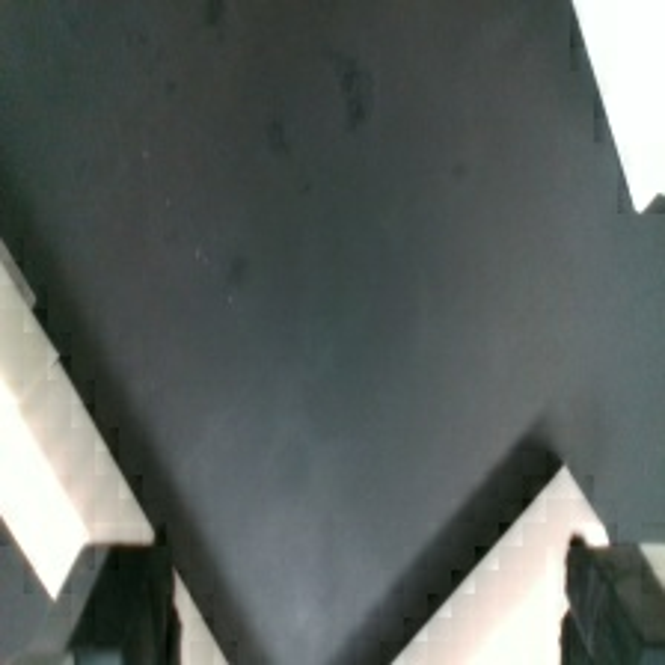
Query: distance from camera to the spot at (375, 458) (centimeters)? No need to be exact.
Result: 20 cm
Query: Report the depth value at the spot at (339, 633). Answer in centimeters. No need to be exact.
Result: 22 cm
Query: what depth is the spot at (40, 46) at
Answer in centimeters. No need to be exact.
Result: 17 cm
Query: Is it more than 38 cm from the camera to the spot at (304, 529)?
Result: nope
